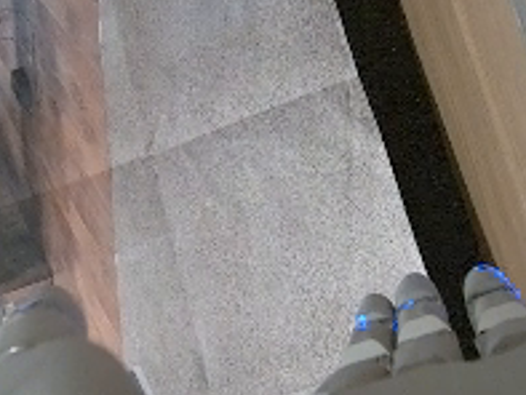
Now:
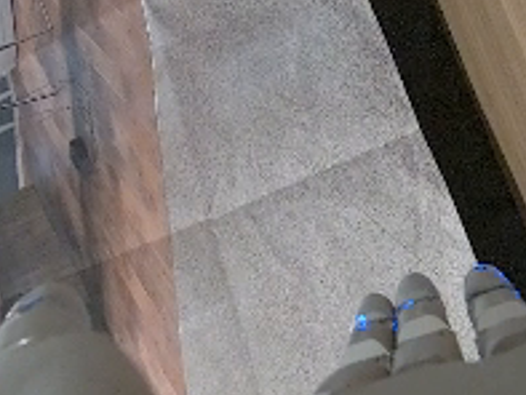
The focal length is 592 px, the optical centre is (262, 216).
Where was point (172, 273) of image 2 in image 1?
[111, 207]
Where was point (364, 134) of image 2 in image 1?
[304, 78]
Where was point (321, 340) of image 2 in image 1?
[253, 275]
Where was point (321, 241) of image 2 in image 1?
[257, 179]
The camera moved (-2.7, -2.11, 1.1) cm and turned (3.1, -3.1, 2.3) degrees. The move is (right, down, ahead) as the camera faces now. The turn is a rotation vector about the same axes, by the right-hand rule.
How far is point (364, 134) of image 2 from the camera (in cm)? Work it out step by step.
Same point in image 1: (304, 78)
Lens distortion: small, but non-square pixels can throw off triangulation
Estimated depth ~ 50.9 cm
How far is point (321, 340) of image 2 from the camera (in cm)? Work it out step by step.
Same point in image 1: (253, 275)
Lens distortion: small, but non-square pixels can throw off triangulation
Estimated depth ~ 48.2 cm
